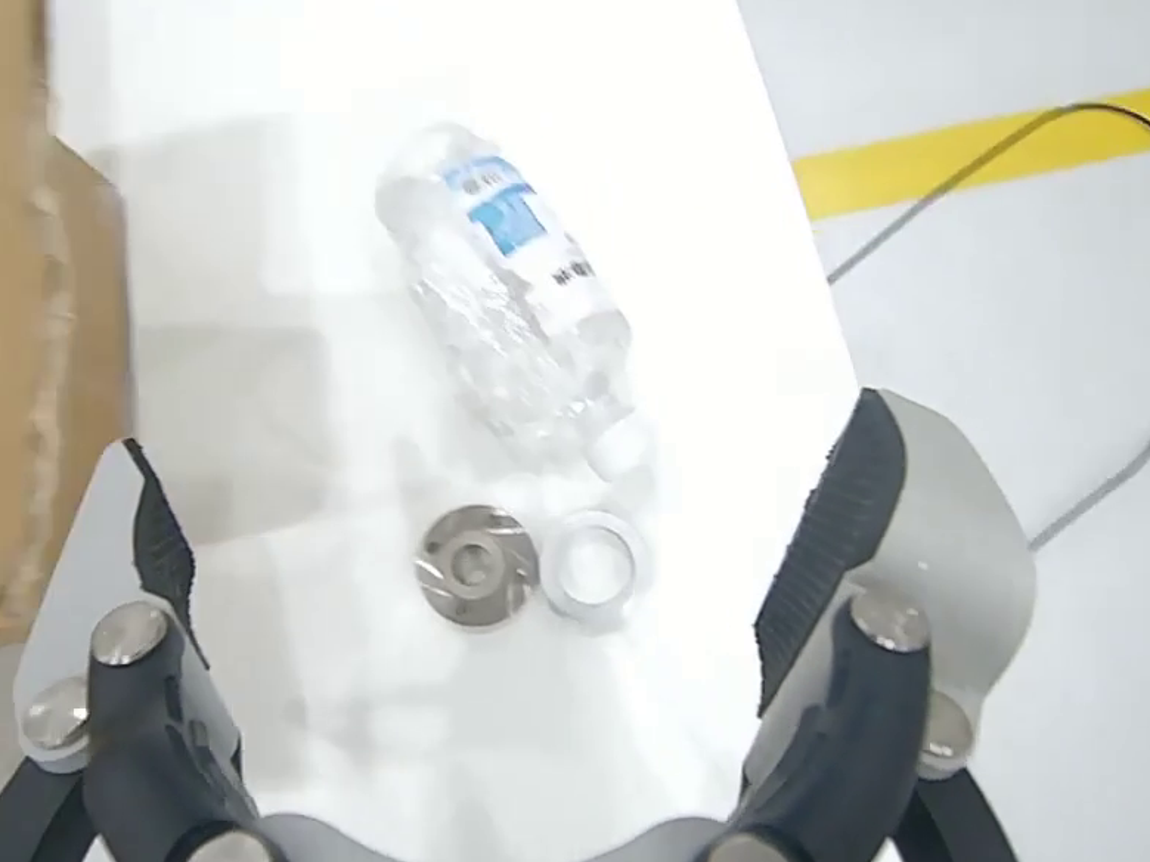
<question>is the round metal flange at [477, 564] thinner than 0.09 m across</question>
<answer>yes</answer>
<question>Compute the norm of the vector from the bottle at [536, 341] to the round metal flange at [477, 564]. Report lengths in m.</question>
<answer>0.104</answer>
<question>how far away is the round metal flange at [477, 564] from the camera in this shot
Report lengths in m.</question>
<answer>0.330</answer>
